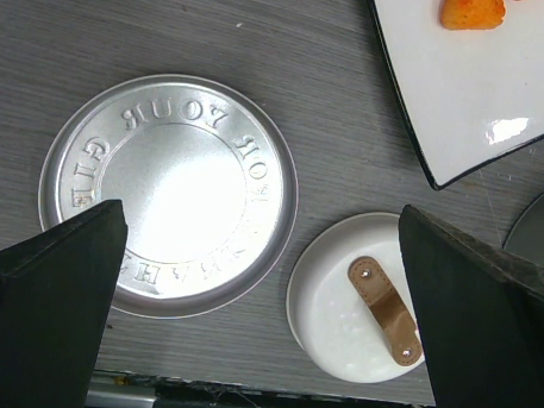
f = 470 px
In this picture, the steel disc lid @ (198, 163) is left of the gripper or right?
[A] left [B] right
[A]
From fingertips to the small white dish @ (332, 324), what's the distance?
[A] 678 millimetres [B] 73 millimetres [C] 154 millimetres [D] 323 millimetres
[C]
Which way to the white plate @ (480, 94) from the tool tip, left or right?
[A] left [B] right
[B]
200 millimetres forward along the gripper axis — would that still leave it short of the white plate @ (480, 94)?
[A] Yes [B] No
[B]
